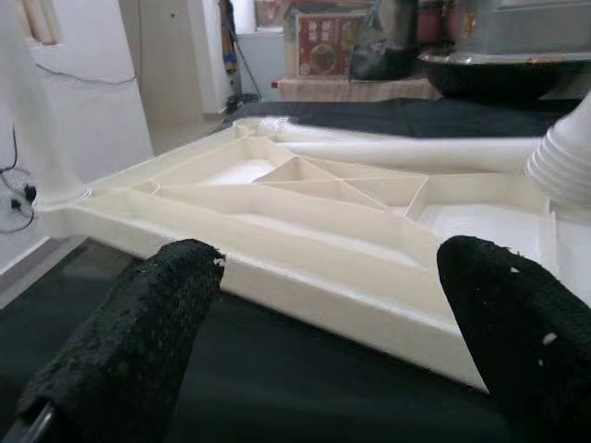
Question: In terms of depth, which comes first from the camera: pixel [283, 359] or pixel [448, 279]?
Answer: pixel [448, 279]

Question: Between pixel [376, 55] and pixel [361, 350], what's closest to the camera?
Answer: pixel [361, 350]

Question: Check: pixel [18, 331] nearer than 50cm to camera? Return a boolean.
Answer: true

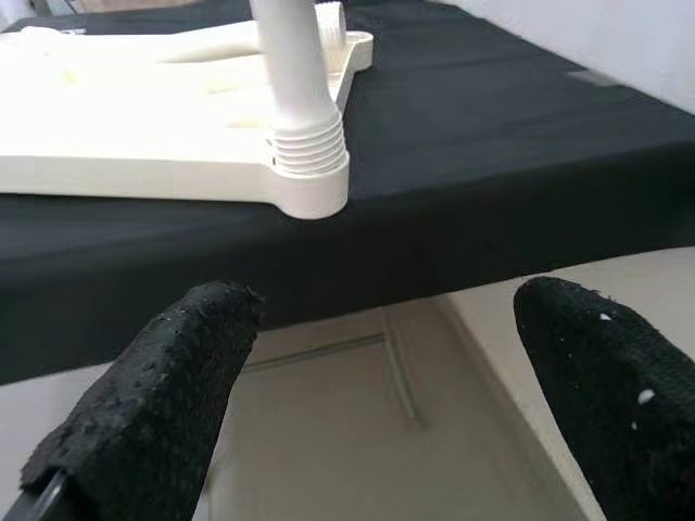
Question: In terms of depth, which comes first from the camera: pixel [371, 227] or pixel [338, 17]?
Answer: pixel [371, 227]

Question: Between pixel [273, 161] and pixel [404, 409], what's closest to the camera?
Answer: pixel [273, 161]

Question: Check: pixel [71, 255] nearer than 10cm to camera? Return a boolean.
Answer: false

